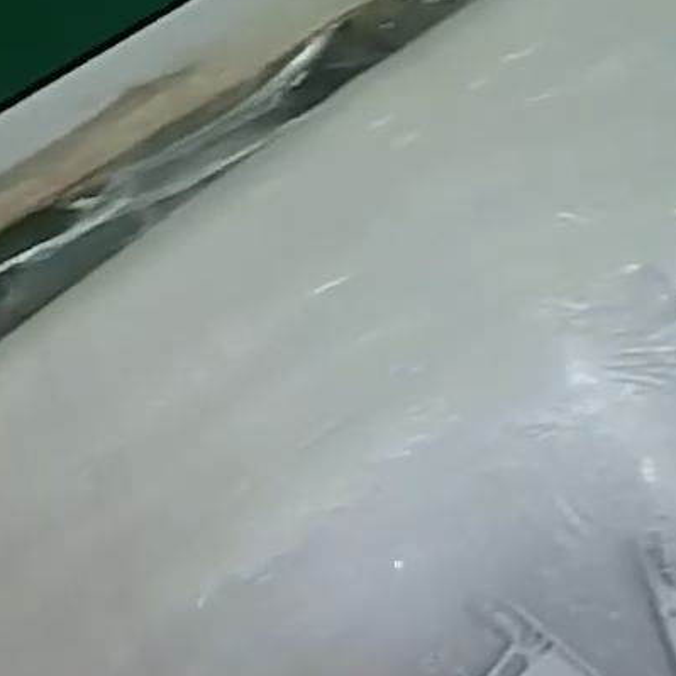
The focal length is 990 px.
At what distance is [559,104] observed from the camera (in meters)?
0.376

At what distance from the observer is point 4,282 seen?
392 mm

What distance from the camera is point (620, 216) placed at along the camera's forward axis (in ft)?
1.214

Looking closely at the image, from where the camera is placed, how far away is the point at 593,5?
0.389m

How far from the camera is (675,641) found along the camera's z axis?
33.0 centimetres

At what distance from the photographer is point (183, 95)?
40.7cm

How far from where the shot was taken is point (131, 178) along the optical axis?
15.50 inches

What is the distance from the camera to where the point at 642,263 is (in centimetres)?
36.9

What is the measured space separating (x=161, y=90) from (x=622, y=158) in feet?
0.598

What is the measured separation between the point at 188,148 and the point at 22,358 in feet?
0.330

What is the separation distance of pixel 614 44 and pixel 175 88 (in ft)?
0.567

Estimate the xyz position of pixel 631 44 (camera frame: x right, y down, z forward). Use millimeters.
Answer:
(114, -114, 380)

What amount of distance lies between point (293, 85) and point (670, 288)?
0.541ft

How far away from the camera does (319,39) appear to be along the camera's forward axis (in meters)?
0.401

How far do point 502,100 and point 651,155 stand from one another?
6.0 centimetres

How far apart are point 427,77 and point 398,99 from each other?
14mm

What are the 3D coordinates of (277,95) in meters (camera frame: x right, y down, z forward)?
(-0.022, -0.093, 0.396)

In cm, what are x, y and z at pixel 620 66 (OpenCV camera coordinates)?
(10.9, -10.4, 37.7)
